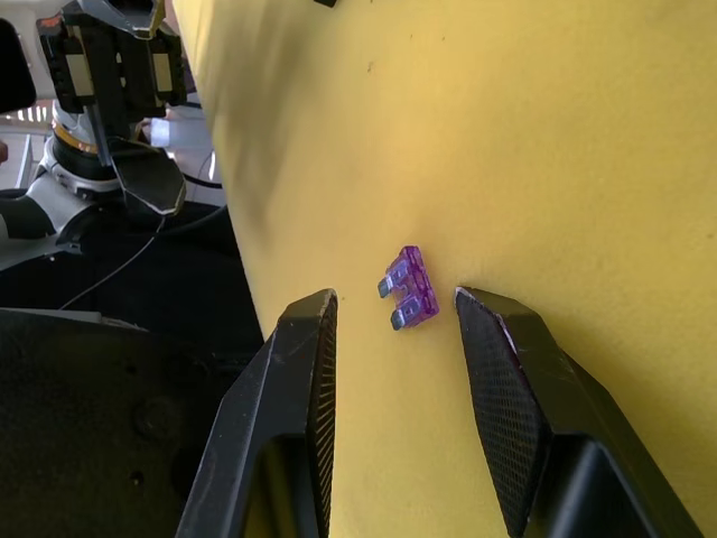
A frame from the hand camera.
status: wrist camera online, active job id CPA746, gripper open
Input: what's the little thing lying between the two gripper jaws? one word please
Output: fuse
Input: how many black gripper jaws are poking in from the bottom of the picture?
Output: two
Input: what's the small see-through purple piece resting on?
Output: the yellow surface
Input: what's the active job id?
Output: CPA746
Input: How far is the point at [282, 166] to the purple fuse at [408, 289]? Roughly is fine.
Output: 105 mm
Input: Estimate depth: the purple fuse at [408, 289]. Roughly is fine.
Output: 111 mm
